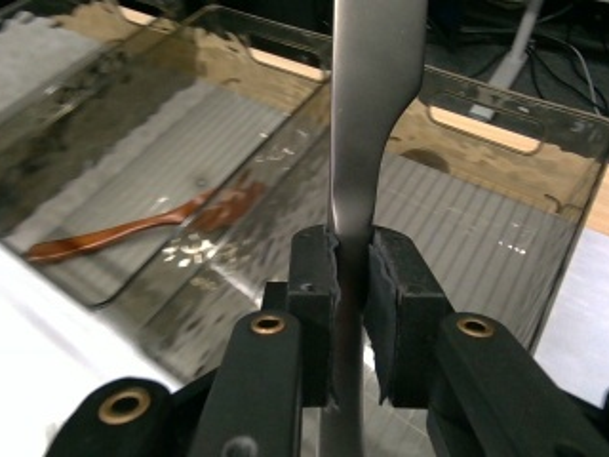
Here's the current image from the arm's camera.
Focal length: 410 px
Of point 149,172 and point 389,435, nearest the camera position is point 389,435.
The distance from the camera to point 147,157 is 15 inches.
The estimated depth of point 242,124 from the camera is 15 inches.
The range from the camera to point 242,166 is 10 inches.
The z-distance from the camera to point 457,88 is 11 inches.
